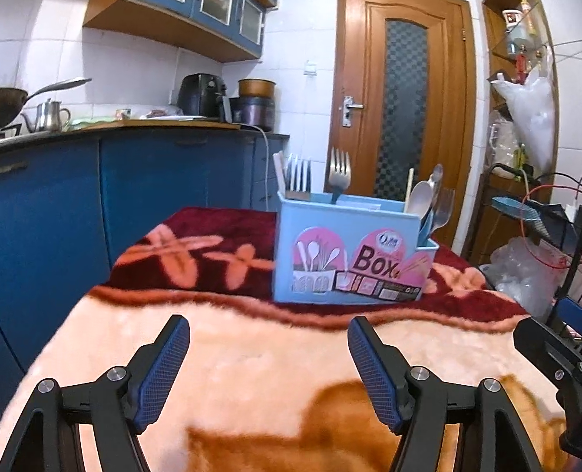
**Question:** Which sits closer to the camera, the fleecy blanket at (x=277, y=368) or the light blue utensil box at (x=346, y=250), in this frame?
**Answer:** the fleecy blanket

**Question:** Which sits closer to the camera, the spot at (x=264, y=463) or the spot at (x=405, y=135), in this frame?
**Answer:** the spot at (x=264, y=463)

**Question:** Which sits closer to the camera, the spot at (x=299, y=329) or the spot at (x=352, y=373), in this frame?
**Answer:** the spot at (x=352, y=373)

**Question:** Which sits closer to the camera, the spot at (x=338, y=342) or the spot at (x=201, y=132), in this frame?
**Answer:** the spot at (x=338, y=342)

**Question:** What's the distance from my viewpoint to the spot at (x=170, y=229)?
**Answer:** around 0.417 meters

